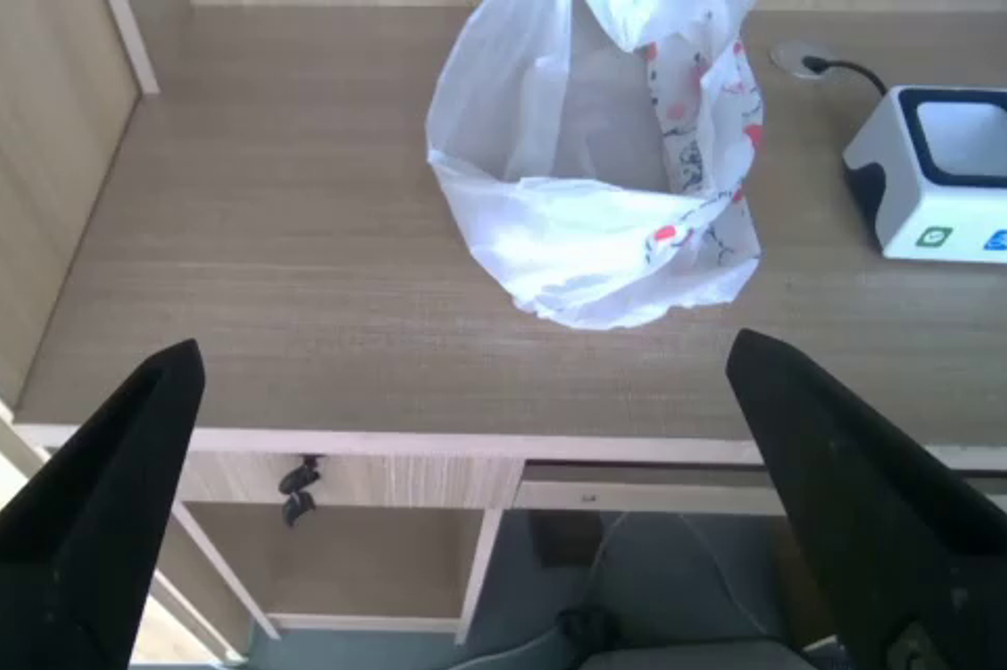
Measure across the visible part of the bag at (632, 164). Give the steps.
Actual span ≈ 21.6 cm
Endpoints: (431, 164), (751, 164)
Span in pixels = 751 - 431 = 320 px
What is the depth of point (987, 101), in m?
0.487
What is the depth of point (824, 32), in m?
0.662
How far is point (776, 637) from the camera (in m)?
1.048
